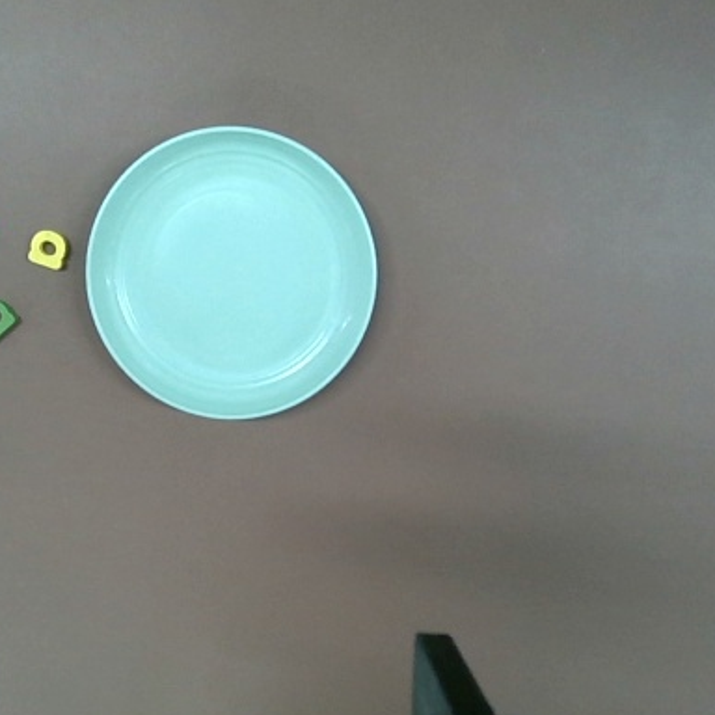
Along the tool's pointing axis, how far past the tip is the blue plate at pixel (233, 252) in cm? Digits only.
36.0
From the gripper's perspective, how far above or below its aim is the blue plate at pixel (233, 252) in cm?
up 11.3
